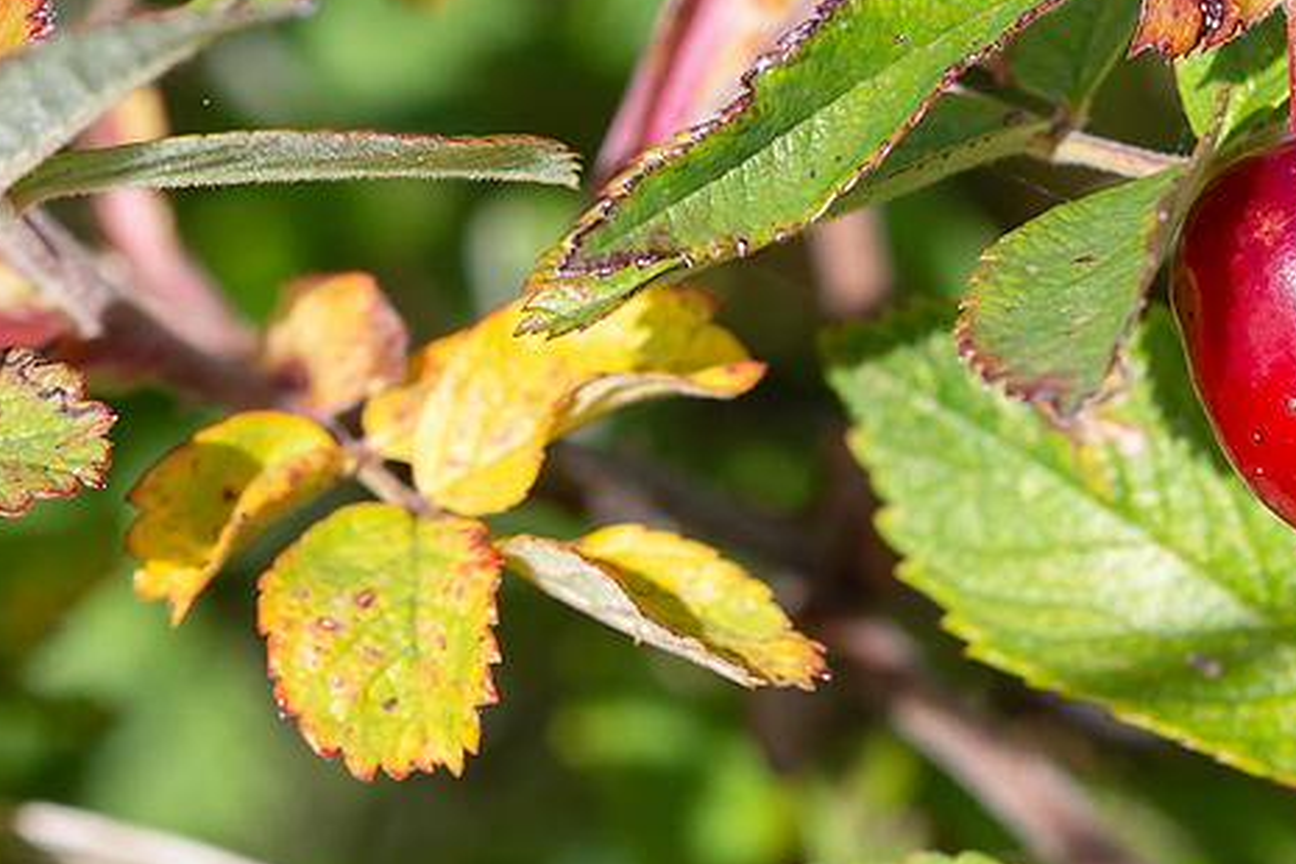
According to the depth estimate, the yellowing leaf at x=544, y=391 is 7 inches from the camera.
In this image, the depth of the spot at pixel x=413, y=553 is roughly 7 inches.
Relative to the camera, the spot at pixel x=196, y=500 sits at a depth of 7 inches.
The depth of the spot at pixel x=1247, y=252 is 6 inches.
